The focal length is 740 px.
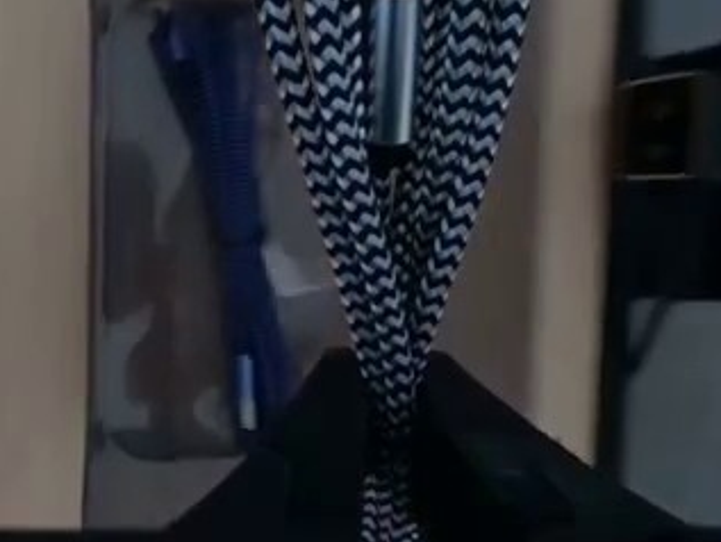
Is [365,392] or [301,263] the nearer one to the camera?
[365,392]

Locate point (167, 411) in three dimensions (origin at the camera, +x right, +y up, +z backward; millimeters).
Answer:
(-75, -54, -282)

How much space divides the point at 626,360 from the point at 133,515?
0.237m

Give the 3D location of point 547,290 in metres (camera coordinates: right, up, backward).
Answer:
(0.085, -0.009, -0.343)

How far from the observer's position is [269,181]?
0.949 feet

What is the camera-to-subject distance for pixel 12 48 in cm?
25.1

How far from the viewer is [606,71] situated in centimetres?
34.4

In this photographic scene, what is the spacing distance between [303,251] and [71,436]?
0.113 metres

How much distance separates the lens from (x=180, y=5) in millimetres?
271

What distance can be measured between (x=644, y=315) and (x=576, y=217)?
0.199ft

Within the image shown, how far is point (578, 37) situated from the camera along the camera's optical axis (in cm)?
33.8

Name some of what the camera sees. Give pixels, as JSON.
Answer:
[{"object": "grey black-and-white braided cable", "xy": [387, 101]}]

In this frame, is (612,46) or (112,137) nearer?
(112,137)

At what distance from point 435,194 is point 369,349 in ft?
0.065

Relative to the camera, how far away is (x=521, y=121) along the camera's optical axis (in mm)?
330

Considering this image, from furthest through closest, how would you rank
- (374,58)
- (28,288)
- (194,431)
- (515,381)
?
(515,381) → (194,431) → (28,288) → (374,58)

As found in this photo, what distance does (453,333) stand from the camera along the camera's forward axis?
0.327 metres

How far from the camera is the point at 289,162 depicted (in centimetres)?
29.2
